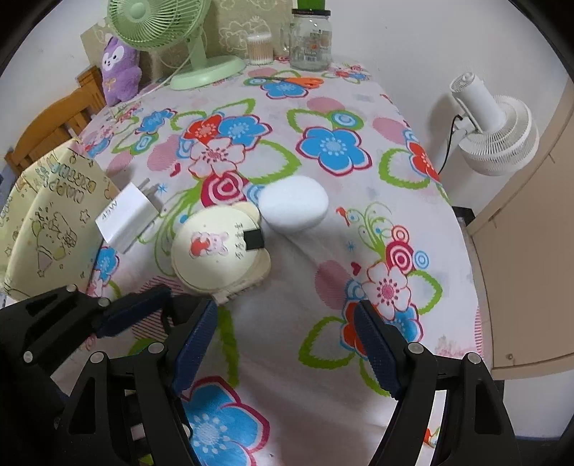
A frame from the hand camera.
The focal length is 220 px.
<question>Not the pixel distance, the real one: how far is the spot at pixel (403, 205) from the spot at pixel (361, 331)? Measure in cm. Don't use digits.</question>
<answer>fourteen centimetres</answer>
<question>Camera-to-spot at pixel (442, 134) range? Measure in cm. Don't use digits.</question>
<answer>fifty-eight centimetres</answer>
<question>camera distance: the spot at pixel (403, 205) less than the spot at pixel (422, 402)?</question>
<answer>no</answer>
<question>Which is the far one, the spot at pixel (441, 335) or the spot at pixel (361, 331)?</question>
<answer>the spot at pixel (441, 335)</answer>
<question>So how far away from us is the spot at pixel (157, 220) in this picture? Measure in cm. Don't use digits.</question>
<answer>eighteen centimetres</answer>
